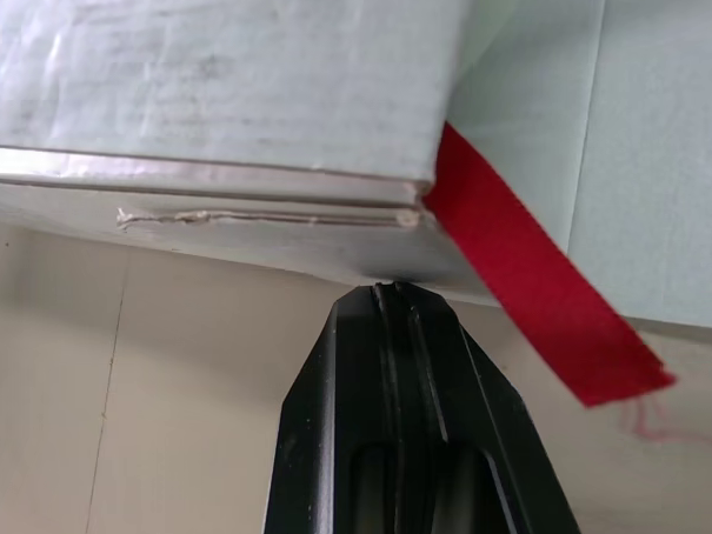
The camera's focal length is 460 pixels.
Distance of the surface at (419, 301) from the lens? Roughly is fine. 80 millimetres.
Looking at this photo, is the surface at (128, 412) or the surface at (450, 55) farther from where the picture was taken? The surface at (128, 412).
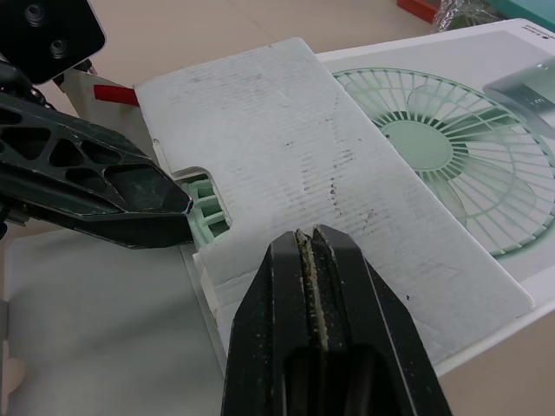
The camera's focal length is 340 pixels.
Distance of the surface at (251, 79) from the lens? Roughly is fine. 149 millimetres.
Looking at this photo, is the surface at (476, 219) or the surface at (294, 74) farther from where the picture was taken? The surface at (294, 74).
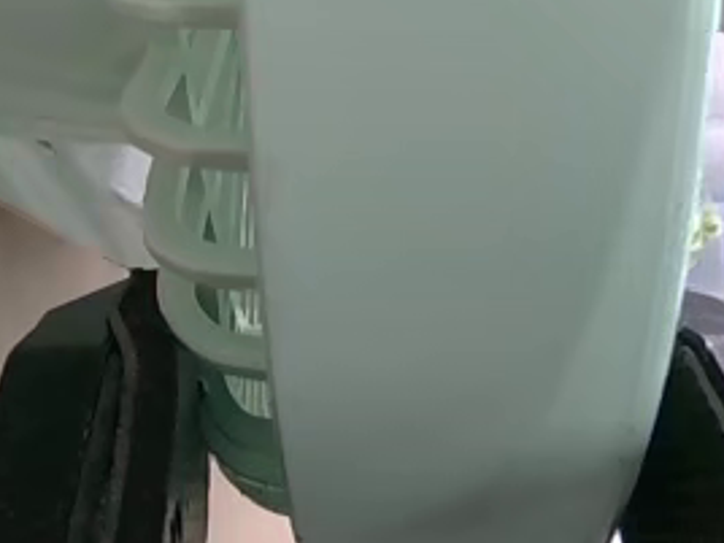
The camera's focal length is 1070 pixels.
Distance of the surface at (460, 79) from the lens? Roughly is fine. 56 millimetres.
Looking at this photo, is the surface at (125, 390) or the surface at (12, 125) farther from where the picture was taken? The surface at (12, 125).
